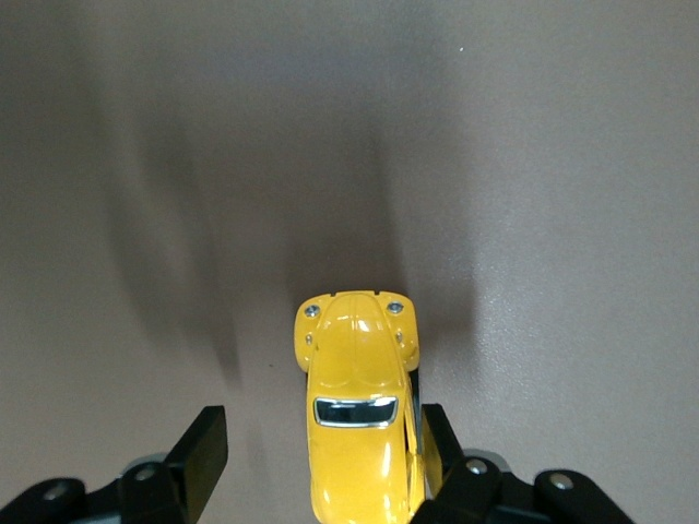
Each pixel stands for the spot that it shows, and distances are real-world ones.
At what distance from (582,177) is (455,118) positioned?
5.2cm

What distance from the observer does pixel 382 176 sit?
165 mm

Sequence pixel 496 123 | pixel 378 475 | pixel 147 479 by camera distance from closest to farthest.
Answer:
pixel 147 479 < pixel 378 475 < pixel 496 123

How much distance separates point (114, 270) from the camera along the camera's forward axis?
18.5 cm

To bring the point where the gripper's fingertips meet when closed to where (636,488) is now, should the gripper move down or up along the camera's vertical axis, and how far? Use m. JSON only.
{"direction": "down", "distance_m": 0.033}

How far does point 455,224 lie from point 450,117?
4.0 cm

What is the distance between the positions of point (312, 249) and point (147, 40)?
0.346 ft

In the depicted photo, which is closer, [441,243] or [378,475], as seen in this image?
[378,475]

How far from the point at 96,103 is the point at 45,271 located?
0.079 metres

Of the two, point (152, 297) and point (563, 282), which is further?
point (152, 297)

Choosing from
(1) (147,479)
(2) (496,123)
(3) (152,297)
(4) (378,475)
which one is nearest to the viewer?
(1) (147,479)

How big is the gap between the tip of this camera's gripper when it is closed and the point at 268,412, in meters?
0.036

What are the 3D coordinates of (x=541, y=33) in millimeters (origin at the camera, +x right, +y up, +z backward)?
(68, 83, -150)

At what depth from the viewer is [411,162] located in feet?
0.535

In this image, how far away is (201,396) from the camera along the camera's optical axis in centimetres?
19.0

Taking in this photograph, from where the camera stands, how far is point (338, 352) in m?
0.141

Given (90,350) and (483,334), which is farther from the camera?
(90,350)

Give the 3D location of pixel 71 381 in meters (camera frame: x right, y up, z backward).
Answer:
(-0.132, -0.055, -0.196)

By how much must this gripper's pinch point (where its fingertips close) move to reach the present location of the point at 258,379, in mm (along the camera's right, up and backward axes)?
(-30, 9, -22)

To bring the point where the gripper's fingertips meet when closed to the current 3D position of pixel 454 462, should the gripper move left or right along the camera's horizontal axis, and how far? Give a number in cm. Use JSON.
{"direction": "right", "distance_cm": 3.9}

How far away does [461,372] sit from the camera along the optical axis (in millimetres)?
174

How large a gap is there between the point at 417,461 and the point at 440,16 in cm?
15.9

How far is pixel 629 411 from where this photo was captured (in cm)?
16.8

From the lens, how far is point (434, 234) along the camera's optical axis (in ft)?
0.546

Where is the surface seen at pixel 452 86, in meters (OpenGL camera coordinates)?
(0.037, 0.066, -0.157)

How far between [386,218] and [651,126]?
0.331 ft

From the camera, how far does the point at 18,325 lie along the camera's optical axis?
193 mm
